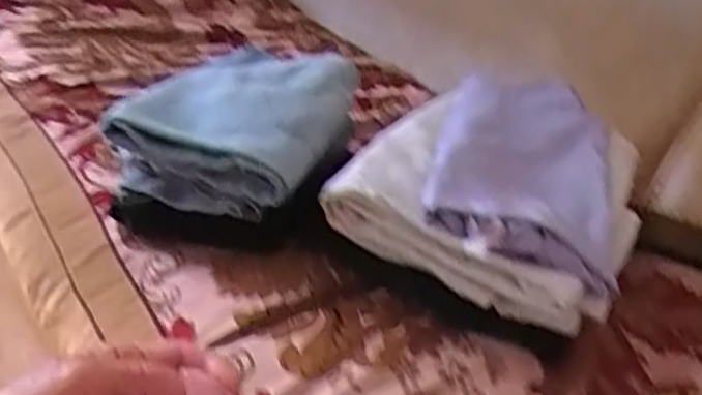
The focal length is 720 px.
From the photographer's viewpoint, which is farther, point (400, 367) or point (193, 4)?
point (193, 4)

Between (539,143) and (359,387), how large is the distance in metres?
0.309

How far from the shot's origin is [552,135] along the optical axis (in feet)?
2.256

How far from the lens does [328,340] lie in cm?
53.6

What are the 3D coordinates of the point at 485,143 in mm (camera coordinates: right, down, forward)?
(123, -50, 663)

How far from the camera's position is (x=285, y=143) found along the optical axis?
624mm

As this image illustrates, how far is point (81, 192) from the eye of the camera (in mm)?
726

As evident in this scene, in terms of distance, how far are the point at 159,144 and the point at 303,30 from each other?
0.726 metres

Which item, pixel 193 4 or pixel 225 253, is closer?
pixel 225 253

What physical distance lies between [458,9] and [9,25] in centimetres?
74.5

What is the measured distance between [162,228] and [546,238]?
32.4 cm

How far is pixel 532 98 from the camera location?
74.1cm

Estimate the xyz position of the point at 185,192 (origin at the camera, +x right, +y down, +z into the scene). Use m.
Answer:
(-0.139, -0.004, 0.607)

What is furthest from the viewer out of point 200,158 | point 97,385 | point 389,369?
point 200,158

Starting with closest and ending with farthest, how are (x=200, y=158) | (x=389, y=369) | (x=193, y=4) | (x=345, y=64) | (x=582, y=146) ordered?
(x=389, y=369) → (x=200, y=158) → (x=582, y=146) → (x=345, y=64) → (x=193, y=4)

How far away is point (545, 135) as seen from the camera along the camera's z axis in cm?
68.7

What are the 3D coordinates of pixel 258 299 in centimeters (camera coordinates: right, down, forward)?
(-7.4, 8.1, 57.5)

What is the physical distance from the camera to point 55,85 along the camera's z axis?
91.8cm

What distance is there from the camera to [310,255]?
612 mm

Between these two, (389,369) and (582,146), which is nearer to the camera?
(389,369)

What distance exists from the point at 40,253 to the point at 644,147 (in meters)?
0.680

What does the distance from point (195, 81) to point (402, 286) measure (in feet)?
1.017

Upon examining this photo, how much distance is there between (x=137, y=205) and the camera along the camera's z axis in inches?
24.85
